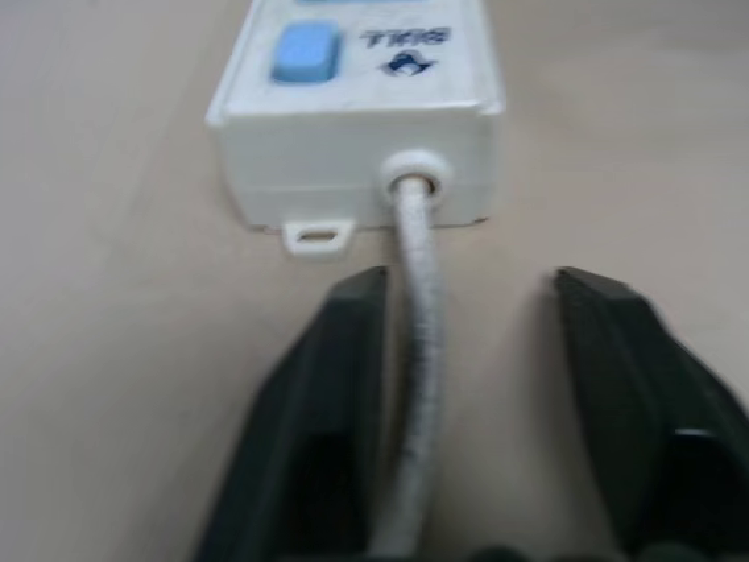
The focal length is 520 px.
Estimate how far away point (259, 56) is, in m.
0.122
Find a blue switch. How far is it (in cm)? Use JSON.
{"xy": [306, 53], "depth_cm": 10.6}
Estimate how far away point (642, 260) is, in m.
0.112
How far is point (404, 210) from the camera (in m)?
0.106
